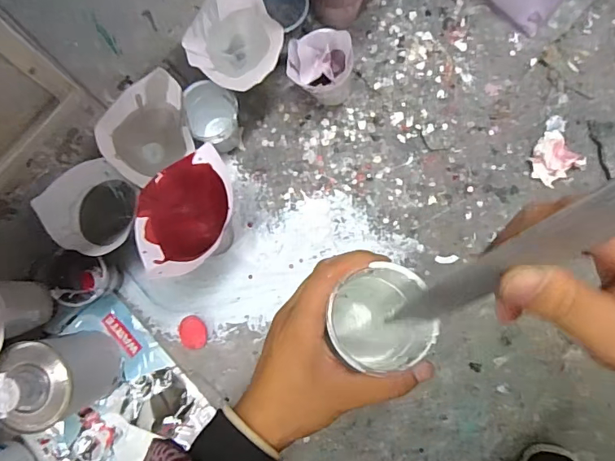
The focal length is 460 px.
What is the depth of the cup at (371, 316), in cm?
34.7
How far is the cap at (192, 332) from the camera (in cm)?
63.3
